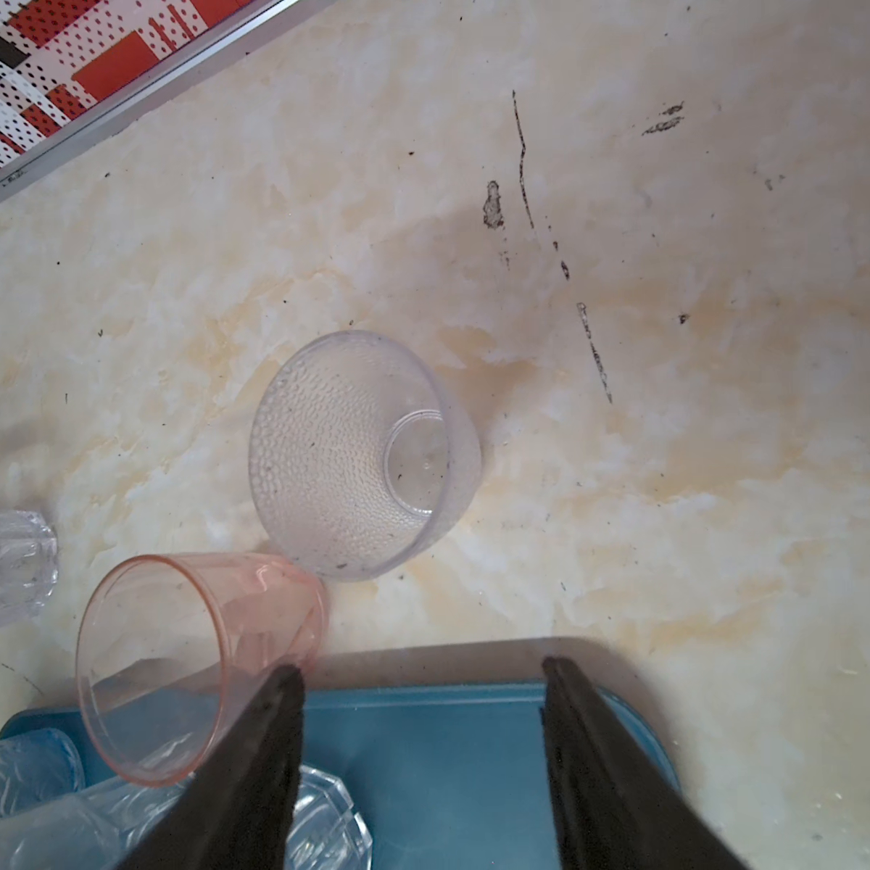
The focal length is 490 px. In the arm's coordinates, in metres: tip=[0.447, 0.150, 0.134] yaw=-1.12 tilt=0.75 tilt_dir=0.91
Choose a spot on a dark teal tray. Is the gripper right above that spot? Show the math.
Dark teal tray: pixel (435, 753)
Spot straight below the gripper: (529, 613)
Offset right in the image ≈ -0.041 m
Offset up in the image ≈ -0.056 m
Image right, in the arm's axes = (cos(yaw), sin(yaw)) = (cos(-1.12), sin(-1.12)) = (0.436, -0.900)
Image up, in the arm's axes = (-sin(yaw), cos(yaw)) = (0.900, 0.436)
Move = offset right * image right + offset up * image up = -0.041 * (0.436, -0.900) + (-0.056) * (0.900, 0.436) = (-0.068, 0.012) m
Target = tip + move = (0.447, 0.150) + (-0.068, 0.012) = (0.379, 0.162) m
Distance to move = sqrt((-0.068)^2 + 0.012^2) = 0.069 m
Lined up (within 0.02 m)? 0.069 >= 0.02, so no
